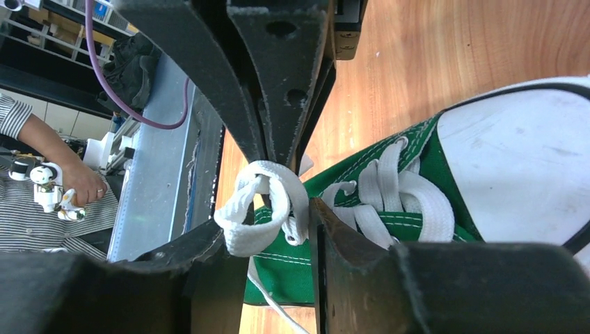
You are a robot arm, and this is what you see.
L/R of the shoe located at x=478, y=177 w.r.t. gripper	right
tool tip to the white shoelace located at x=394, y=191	5.4 cm
